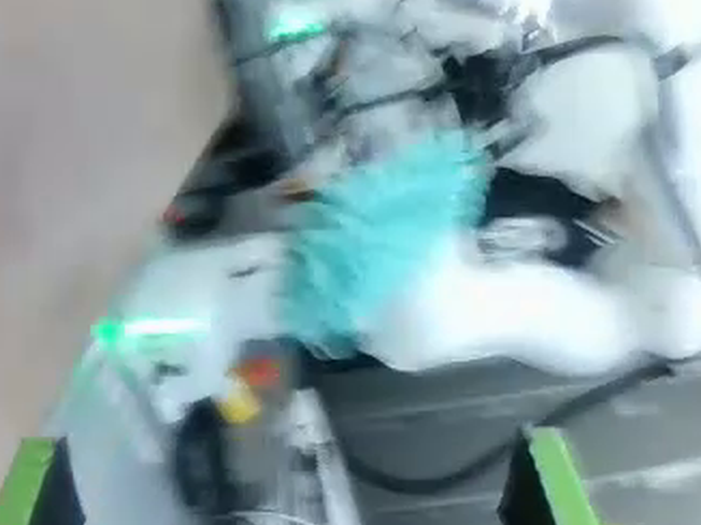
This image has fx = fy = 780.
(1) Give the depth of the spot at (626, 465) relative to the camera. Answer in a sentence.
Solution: As far as I can tell, the spot at (626, 465) is 317 centimeters from the camera.
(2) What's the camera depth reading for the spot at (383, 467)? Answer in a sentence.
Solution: The z-distance from the camera to the spot at (383, 467) is 334 centimeters.
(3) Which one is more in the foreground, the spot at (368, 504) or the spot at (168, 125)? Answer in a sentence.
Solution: Of the two, the spot at (368, 504) and the spot at (168, 125), the one nearest the camera is the spot at (168, 125).
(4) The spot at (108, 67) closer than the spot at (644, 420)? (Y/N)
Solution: Y
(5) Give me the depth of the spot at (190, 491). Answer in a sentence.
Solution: The depth of the spot at (190, 491) is 109 centimeters.
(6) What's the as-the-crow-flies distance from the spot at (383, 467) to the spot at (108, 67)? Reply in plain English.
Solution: Straight-line distance, the spot at (383, 467) to the spot at (108, 67): 286 centimeters.
